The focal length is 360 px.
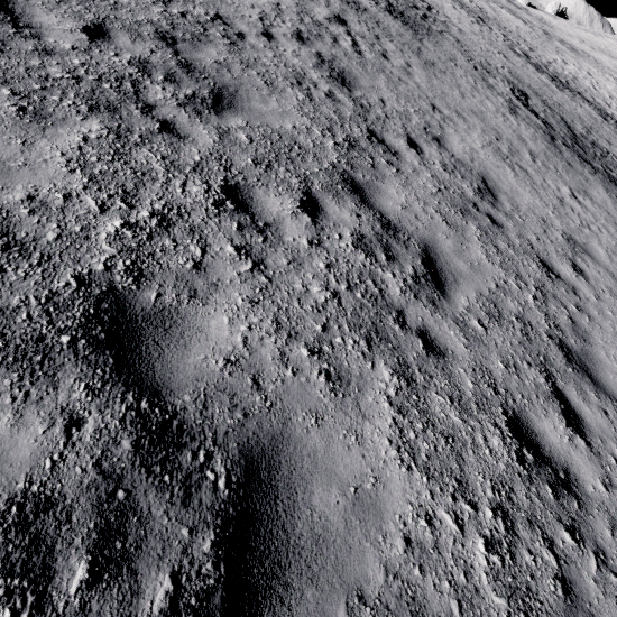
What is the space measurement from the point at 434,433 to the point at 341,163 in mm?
4368

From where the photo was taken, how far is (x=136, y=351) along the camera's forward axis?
2.64 m

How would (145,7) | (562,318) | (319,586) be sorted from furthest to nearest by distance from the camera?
1. (145,7)
2. (562,318)
3. (319,586)

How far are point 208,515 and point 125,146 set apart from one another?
150 inches

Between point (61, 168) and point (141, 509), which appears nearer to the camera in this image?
point (141, 509)

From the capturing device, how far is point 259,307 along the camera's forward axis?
3375 mm

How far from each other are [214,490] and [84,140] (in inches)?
146

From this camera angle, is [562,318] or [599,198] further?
[599,198]

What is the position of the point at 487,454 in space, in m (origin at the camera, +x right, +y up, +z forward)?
(1.70, -1.39, 3.43)

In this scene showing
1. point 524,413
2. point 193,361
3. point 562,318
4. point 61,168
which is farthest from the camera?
point 562,318

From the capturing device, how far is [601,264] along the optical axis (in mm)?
7777

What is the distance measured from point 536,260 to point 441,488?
527 cm

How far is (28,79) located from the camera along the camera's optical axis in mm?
3987

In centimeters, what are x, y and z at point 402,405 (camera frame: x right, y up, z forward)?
(88, -91, 336)

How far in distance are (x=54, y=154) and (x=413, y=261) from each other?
427cm

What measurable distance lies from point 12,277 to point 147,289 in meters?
0.89

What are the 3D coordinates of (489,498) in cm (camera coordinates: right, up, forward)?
(158, -166, 314)

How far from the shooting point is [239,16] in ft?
26.2

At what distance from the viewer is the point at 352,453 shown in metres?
2.87

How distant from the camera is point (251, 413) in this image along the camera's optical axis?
8.97 feet

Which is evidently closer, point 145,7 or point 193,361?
point 193,361

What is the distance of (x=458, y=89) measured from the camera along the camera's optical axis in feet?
39.9

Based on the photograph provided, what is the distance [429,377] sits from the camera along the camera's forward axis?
12.2ft
